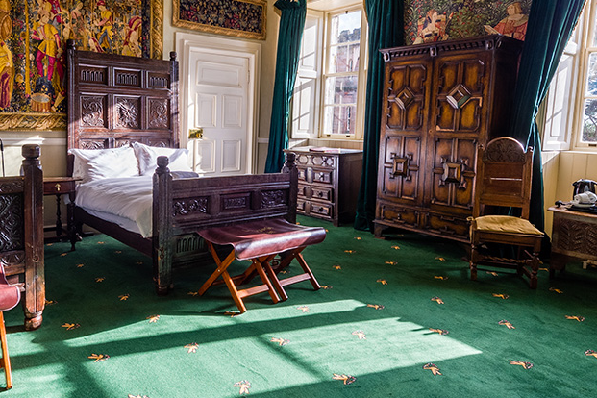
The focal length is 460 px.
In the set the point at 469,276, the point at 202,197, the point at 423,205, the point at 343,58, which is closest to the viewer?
the point at 202,197

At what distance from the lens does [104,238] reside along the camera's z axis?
5172 millimetres

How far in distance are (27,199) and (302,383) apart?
196 cm

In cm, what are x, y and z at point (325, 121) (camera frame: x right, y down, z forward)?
(37, -124, 734)

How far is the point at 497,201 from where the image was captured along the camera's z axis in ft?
15.2

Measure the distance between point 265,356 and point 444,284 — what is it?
2067 mm

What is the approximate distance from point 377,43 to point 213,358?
14.9 ft

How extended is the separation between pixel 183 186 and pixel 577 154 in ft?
13.1

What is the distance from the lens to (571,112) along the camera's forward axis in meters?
5.21

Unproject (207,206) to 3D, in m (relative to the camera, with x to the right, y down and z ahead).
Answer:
(-0.79, 0.05, 3.82)

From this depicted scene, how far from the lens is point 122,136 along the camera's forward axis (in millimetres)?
5527

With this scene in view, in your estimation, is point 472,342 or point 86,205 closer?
point 472,342

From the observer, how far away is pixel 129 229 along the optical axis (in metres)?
3.88

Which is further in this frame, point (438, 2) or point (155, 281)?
point (438, 2)

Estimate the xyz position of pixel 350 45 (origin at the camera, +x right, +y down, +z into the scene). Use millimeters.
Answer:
(722, -2301, 6913)

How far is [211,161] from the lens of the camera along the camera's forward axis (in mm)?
6926

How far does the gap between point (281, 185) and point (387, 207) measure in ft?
5.83

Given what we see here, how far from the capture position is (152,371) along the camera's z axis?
2.51 m

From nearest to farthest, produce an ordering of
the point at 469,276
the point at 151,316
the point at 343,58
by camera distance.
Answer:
the point at 151,316 < the point at 469,276 < the point at 343,58

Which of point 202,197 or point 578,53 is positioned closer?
point 202,197

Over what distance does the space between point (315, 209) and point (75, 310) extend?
12.7 feet

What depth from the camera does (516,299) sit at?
404 cm

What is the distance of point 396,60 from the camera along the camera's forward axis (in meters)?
5.45
